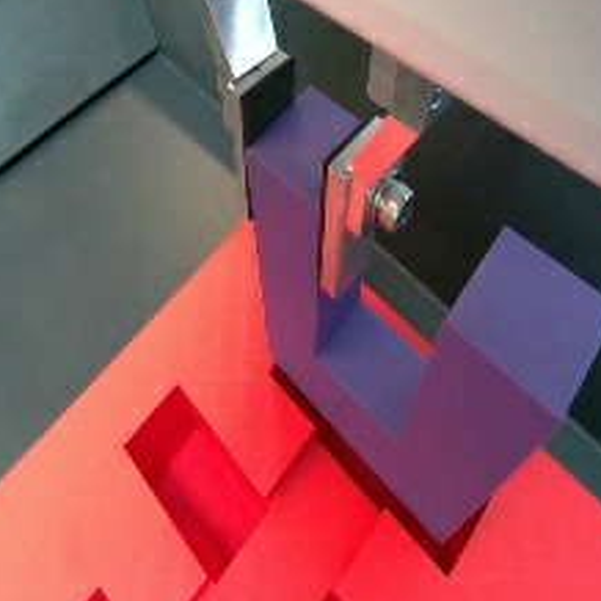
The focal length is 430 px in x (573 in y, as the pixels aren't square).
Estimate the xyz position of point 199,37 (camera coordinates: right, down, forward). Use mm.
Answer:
(-82, -161, 351)

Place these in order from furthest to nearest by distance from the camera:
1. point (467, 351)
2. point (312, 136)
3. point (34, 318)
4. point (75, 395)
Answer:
point (34, 318) > point (75, 395) > point (312, 136) > point (467, 351)

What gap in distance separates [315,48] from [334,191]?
199 millimetres

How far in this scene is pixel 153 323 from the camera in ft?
0.742

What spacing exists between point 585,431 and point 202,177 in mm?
290

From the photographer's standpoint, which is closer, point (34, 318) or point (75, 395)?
point (75, 395)

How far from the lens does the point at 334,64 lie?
0.282 metres

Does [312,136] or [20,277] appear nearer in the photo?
[312,136]

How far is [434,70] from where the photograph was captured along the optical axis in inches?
2.97

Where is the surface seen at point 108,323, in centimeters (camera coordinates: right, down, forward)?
(-13.1, 1.2, 28.7)

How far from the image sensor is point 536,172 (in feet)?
0.738

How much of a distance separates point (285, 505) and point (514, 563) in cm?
9.7

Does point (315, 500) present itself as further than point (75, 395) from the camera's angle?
No

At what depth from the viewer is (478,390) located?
11.5cm

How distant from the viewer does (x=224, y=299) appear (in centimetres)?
23.2

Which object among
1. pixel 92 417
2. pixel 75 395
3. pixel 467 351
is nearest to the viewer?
pixel 467 351

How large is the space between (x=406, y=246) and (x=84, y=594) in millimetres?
238

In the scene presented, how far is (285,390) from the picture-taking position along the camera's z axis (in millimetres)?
225

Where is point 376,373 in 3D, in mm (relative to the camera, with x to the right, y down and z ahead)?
(31, 23, 180)

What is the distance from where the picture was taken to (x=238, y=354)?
0.717 feet

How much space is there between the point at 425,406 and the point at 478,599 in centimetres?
8.0

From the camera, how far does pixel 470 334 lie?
0.108m

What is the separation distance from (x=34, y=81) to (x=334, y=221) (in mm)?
352
